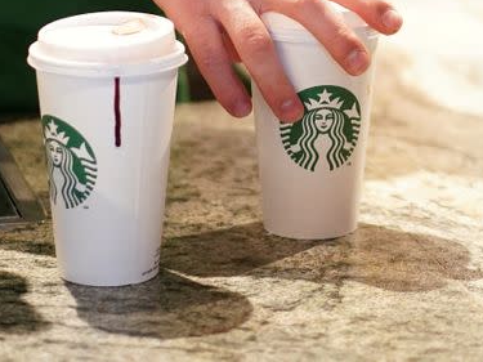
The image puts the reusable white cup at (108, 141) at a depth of 4ft.
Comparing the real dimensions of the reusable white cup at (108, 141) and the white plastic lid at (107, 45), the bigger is the reusable white cup.
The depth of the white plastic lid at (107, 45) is 4ft.
